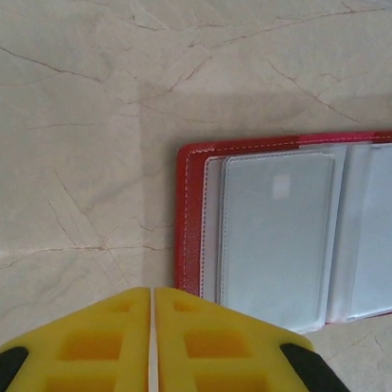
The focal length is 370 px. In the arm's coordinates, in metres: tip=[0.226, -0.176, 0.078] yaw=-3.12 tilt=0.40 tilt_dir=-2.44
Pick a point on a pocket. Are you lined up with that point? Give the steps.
Pocket: pixel (274, 222)
Where the gripper would land: (103, 222)
Offset right in the image ≈ 0.074 m
Offset up in the image ≈ -0.005 m
Image right, in the arm's axes = (cos(yaw), sin(yaw)) = (cos(-3.12), sin(-3.12)) = (-1.000, -0.022)
Image up, in the arm's axes = (-sin(yaw), cos(yaw)) = (0.022, -1.000)
Move = offset right × image right + offset up × image up = 0.074 × (-1.000, -0.022) + (-0.005) × (0.022, -1.000) = (-0.074, 0.003) m
Target = tip + move = (0.226, -0.176) + (-0.074, 0.003) = (0.152, -0.173) m
Length of the move = √((-0.074)² + 0.003²) = 0.074 m
Lined up (within 0.02 m)? 0.074 ≥ 0.02, so no
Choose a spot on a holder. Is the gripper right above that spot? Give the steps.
Holder: pixel (191, 222)
Where the gripper would land: (103, 222)
Offset right in the image ≈ 0.036 m
Offset up in the image ≈ -0.001 m
Image right, in the arm's axes = (cos(yaw), sin(yaw)) = (cos(-3.12), sin(-3.12)) = (-1.000, -0.022)
Image up, in the arm's axes = (-sin(yaw), cos(yaw)) = (0.022, -1.000)
Move = offset right × image right + offset up × image up = 0.036 × (-1.000, -0.022) + (-0.001) × (0.022, -1.000) = (-0.036, 0.000) m
Target = tip + move = (0.226, -0.176) + (-0.036, 0.000) = (0.190, -0.176) m
Length of the move = √((-0.036)² + 0.000²) = 0.036 m
Lined up (within 0.02 m)? 0.036 ≥ 0.02, so no
